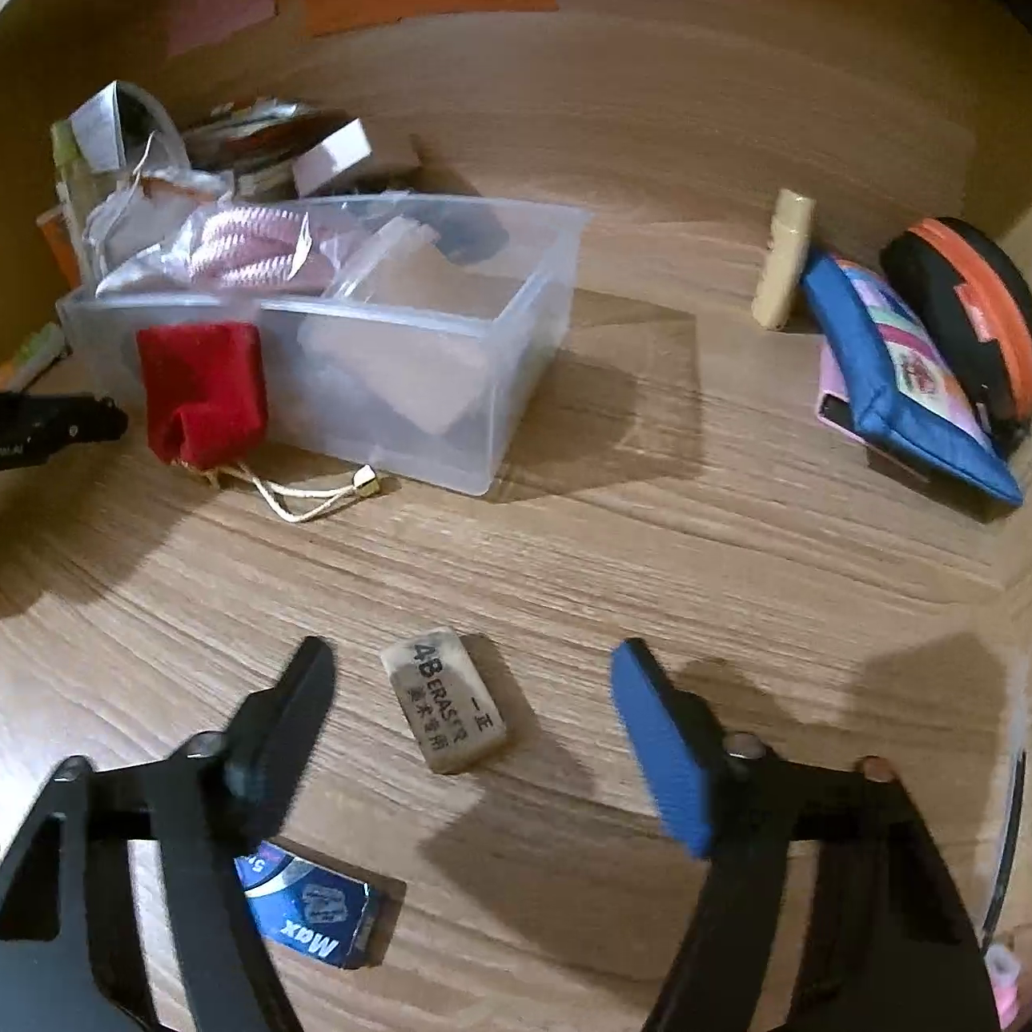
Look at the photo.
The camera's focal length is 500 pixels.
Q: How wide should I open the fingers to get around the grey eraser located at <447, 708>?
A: roughly 24 mm
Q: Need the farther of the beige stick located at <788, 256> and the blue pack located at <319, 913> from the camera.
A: the beige stick
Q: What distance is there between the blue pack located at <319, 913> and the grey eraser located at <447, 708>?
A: roughly 68 mm
